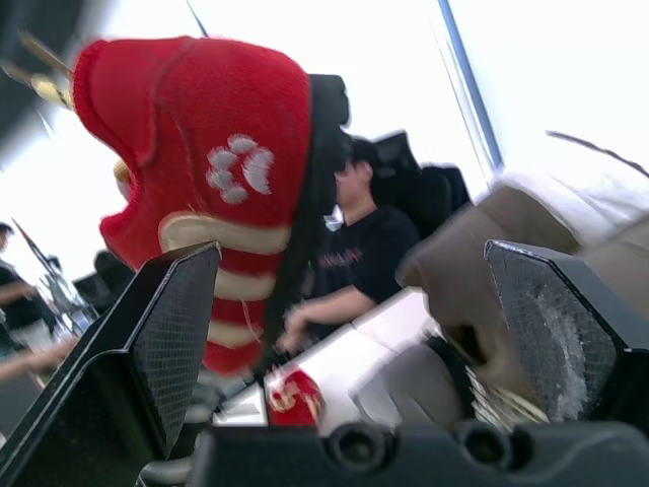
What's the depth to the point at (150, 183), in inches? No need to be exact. approx. 5 in
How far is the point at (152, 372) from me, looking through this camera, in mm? approx. 66 mm
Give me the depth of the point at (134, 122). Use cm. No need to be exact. approx. 11 cm
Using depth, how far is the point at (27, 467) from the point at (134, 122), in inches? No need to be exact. approx. 3 in
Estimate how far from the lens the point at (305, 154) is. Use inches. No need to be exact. approx. 4 in
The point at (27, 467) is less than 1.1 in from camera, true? no
